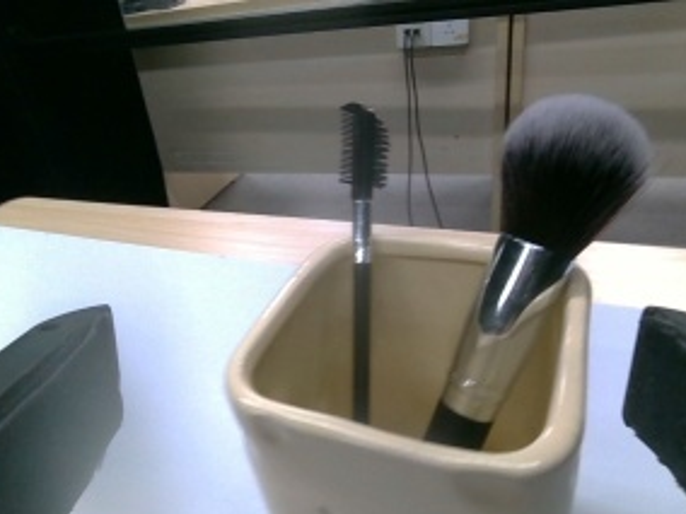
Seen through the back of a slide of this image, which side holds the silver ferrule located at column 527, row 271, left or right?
left
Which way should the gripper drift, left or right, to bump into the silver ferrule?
right
